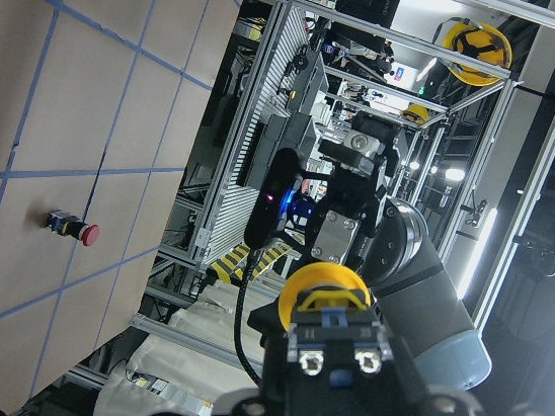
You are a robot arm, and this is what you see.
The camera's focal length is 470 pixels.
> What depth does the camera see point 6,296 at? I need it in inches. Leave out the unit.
30.3
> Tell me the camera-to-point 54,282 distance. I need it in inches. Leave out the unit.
35.3
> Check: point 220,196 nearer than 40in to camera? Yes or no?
No.
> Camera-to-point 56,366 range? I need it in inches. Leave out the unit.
41.1
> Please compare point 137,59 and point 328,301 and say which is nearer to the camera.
point 328,301
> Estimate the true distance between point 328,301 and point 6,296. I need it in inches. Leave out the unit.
30.0
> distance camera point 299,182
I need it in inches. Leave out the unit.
14.1
